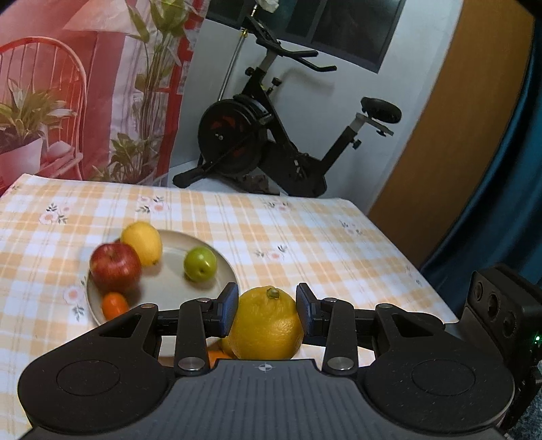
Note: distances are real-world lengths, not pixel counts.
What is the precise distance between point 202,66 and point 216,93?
0.806ft

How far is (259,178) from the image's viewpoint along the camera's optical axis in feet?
5.162

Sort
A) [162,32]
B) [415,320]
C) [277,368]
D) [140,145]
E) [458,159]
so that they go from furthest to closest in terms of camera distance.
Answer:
[140,145] > [458,159] > [162,32] > [415,320] > [277,368]

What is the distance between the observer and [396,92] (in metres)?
1.122

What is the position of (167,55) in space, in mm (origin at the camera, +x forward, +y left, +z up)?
(686, 341, 608)

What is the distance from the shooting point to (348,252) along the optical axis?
0.505m

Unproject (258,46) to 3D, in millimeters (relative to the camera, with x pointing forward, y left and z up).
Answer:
(1350, 43, 1198)

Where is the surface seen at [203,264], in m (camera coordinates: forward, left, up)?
(0.312, 0.078, -0.044)

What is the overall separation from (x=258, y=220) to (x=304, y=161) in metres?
0.690

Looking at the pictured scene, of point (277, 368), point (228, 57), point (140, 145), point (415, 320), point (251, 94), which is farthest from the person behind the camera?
point (228, 57)

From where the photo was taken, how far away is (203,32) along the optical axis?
1.090m

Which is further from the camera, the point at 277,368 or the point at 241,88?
the point at 241,88

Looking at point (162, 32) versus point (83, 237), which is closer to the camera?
point (83, 237)

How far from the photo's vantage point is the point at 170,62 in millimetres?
722

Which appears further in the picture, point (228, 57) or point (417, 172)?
point (228, 57)

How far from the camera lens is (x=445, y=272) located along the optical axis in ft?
2.612

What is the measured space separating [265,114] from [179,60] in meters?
0.586

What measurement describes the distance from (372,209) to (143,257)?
33.38 inches

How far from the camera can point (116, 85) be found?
1.844 ft

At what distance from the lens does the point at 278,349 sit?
0.137 meters

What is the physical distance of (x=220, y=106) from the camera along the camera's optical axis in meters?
1.326

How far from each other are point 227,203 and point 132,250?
0.275 meters

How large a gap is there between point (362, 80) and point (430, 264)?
40.80 inches
